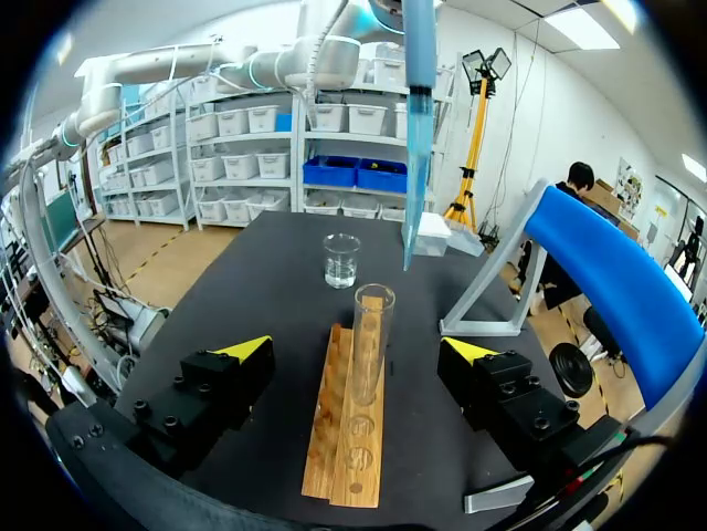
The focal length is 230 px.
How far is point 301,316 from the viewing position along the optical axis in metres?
0.364

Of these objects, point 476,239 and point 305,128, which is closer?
point 476,239

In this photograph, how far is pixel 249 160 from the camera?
175.9cm

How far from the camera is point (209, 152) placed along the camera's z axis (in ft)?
6.809

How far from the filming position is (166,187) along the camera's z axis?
1.848 meters

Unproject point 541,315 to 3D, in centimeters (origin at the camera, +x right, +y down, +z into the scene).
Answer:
(150.8, 47.2, 143.1)

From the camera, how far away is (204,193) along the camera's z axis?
211.9cm

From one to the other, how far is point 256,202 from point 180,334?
6.081 feet

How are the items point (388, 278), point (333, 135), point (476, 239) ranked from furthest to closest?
1. point (333, 135)
2. point (476, 239)
3. point (388, 278)

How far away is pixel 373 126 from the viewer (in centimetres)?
155.0

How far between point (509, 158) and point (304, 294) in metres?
2.594

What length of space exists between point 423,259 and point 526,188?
98.97 inches

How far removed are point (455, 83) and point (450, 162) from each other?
85.6 cm

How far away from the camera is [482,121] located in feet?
4.472

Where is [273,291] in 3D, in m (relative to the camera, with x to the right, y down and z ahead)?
(-0.156, 0.061, 0.406)

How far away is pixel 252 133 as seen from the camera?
1.632m

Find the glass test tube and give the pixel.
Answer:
(372, 332)

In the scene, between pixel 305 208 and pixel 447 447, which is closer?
pixel 447 447
